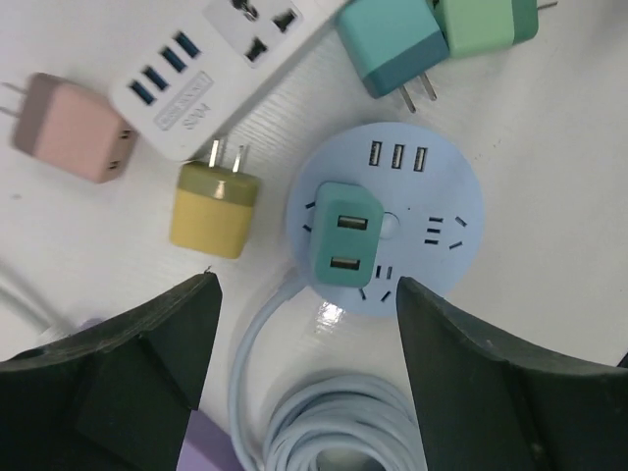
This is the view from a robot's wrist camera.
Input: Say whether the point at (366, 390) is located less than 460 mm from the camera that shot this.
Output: yes
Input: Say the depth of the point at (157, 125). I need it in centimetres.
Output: about 18.5 cm
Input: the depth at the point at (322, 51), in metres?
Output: about 0.208 m
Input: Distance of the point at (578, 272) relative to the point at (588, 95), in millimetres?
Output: about 112 mm
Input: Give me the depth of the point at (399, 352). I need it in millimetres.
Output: about 262 mm
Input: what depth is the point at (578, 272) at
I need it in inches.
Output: about 10.0 in
